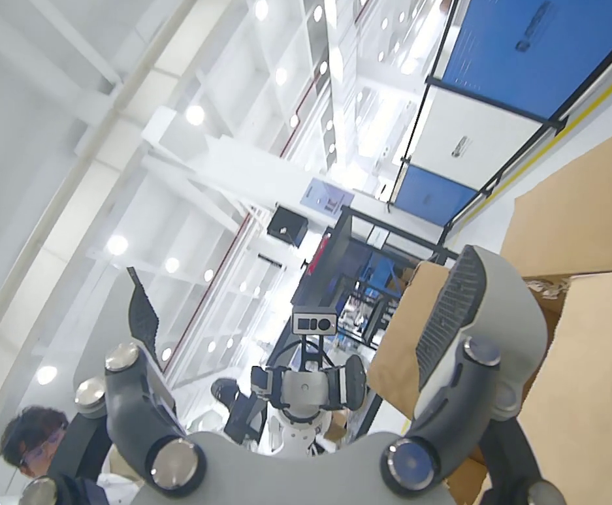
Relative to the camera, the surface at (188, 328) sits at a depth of 6.1 meters.
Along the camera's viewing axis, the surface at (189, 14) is 3.9 meters out.
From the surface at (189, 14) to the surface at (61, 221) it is 3.1 meters.
